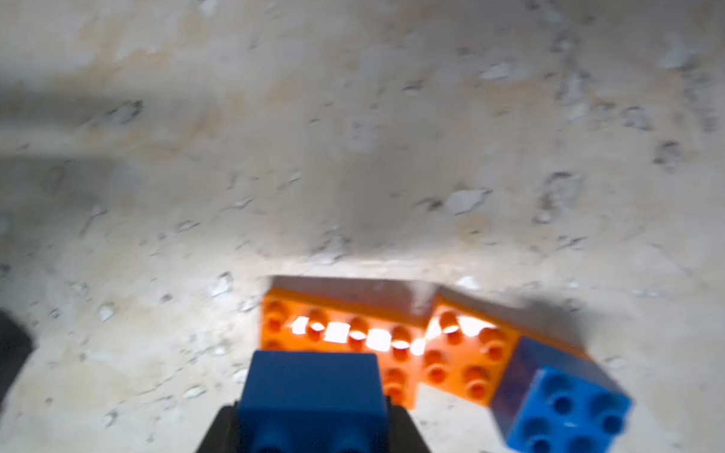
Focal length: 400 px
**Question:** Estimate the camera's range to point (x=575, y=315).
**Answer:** The photo places point (x=575, y=315) at a depth of 17.3 centimeters.

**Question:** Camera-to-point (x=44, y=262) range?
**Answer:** Along the camera's viewing axis, point (x=44, y=262) is 15.9 centimeters out.

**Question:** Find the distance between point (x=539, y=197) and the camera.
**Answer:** The camera sees point (x=539, y=197) at a depth of 16.2 centimeters.

